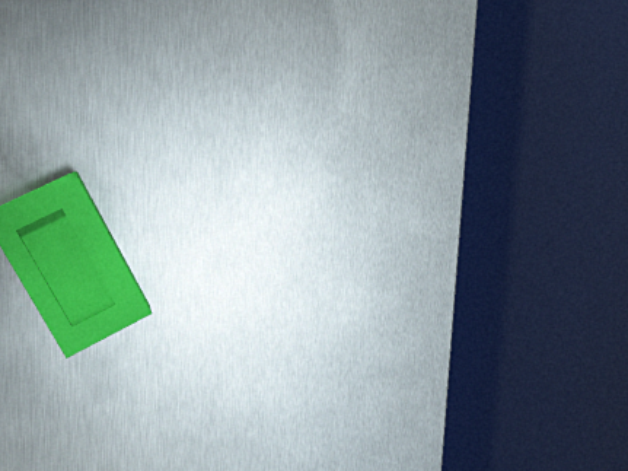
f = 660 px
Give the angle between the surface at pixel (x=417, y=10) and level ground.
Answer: 0 deg
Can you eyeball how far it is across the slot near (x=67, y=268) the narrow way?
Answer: 3.0 cm
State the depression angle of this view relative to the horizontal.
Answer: 72 deg
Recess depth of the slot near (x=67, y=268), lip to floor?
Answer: 0.4 cm
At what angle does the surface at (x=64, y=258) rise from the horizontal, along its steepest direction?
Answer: 0 deg
